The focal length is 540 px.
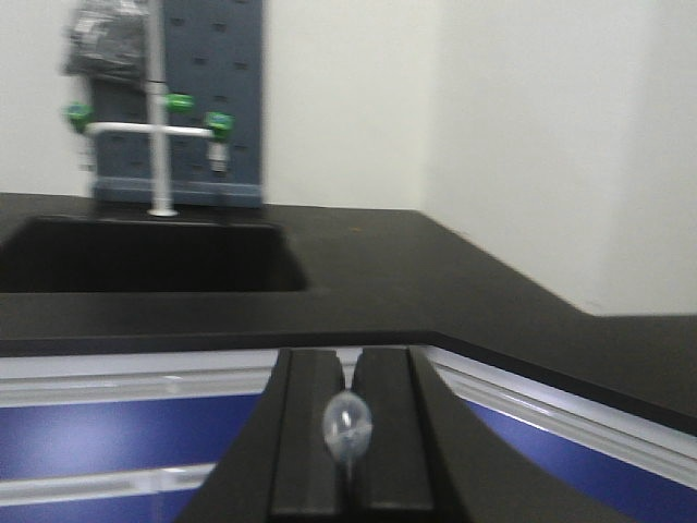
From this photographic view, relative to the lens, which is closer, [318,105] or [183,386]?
[183,386]

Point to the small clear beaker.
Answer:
[346,423]

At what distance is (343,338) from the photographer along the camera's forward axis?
0.734 meters

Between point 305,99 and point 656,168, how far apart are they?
0.837 metres

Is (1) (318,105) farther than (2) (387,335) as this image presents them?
Yes

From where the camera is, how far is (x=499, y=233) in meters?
1.127

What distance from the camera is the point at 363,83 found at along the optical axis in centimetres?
139.9

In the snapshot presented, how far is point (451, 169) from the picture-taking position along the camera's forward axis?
1.342 meters

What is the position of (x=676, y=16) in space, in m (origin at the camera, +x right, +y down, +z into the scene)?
(0.471, -0.326, 0.774)

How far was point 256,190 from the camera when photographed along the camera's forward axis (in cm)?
137.4

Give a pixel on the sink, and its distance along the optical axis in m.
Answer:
(142, 256), 1.160 m

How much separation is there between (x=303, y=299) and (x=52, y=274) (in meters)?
0.585

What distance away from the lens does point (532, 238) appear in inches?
40.15

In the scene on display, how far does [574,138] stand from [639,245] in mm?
204

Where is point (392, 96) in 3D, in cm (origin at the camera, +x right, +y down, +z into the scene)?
(11.8, -39.2, 142.7)

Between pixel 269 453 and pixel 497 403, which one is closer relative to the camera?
pixel 269 453

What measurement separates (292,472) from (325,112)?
1.388 meters

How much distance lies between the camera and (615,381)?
68.5 cm

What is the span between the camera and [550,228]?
3.177ft
